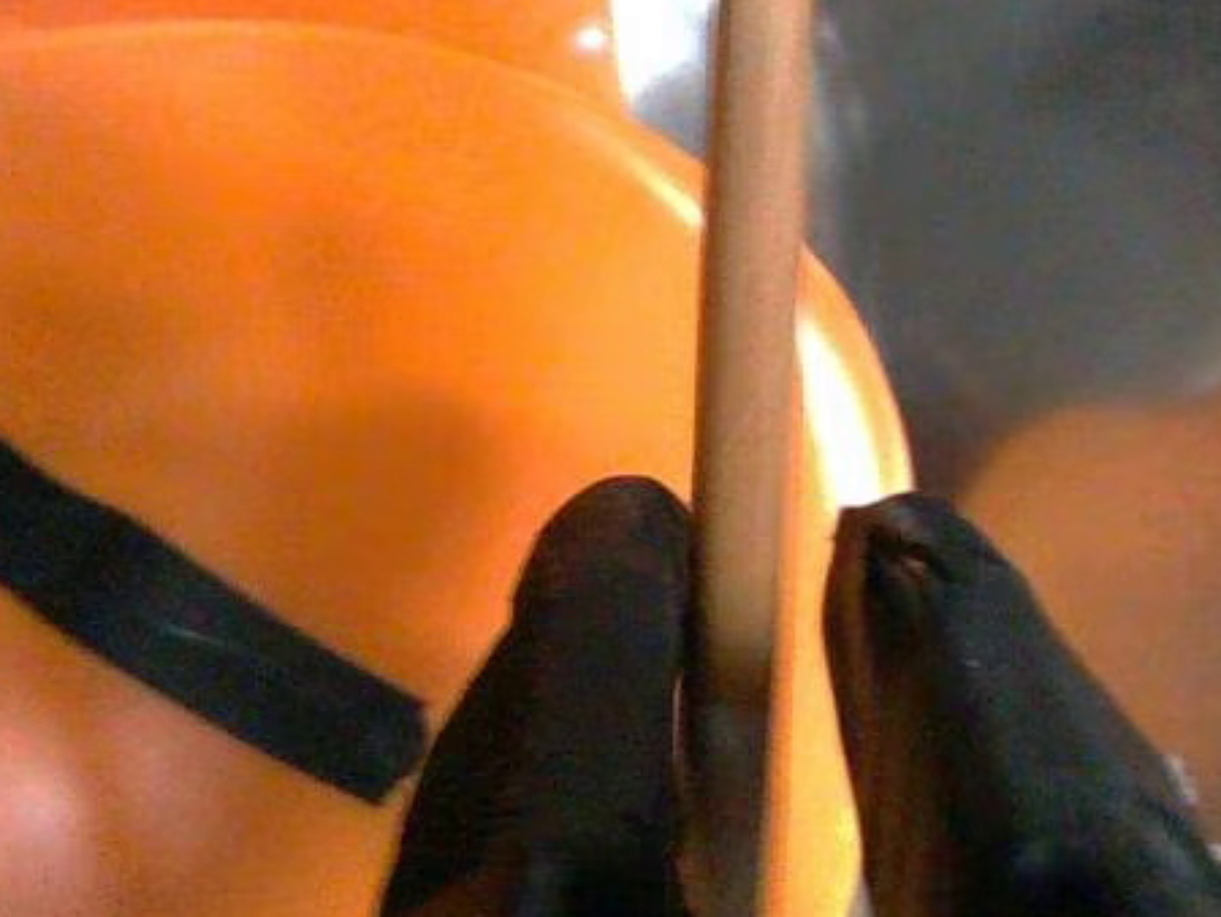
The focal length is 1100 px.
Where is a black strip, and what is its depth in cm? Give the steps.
Location: (120, 614)
Endpoints: (87, 649), (161, 538)
Apparent span = √((161 − 87)² + (649 − 538)²) = 133 px
Actual span ≈ 1.7 cm
Distance = focal length × actual span ÷ apparent span = 1100 × 1.7 ÷ 133 = 14.1 cm
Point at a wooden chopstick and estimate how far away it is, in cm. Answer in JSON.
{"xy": [761, 204], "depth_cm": 8.5}
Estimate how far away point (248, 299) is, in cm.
16.3
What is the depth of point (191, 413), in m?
0.160
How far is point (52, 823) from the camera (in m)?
0.141
